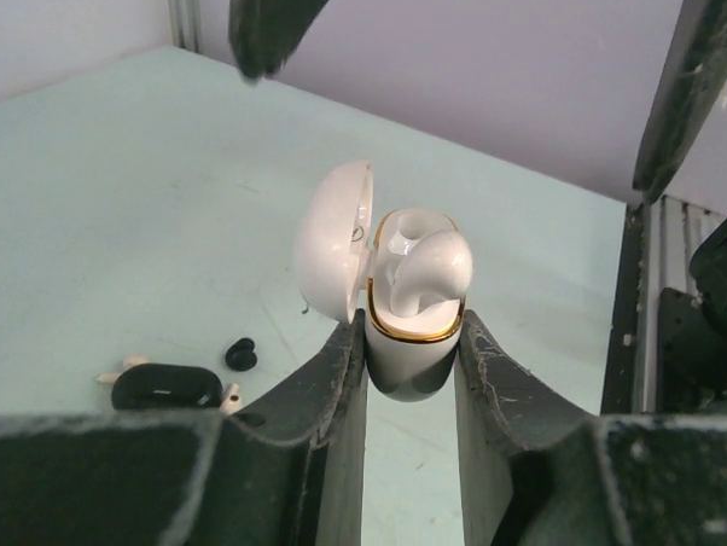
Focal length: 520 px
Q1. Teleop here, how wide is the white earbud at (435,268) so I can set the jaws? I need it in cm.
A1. I'd say 1.3cm.

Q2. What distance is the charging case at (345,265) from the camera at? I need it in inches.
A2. I'd estimate 4.1in.

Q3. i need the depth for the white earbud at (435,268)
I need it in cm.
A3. 10.5cm.

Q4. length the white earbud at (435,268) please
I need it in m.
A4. That's around 0.018m.

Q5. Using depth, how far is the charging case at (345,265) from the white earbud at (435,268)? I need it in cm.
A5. Around 1.8cm.

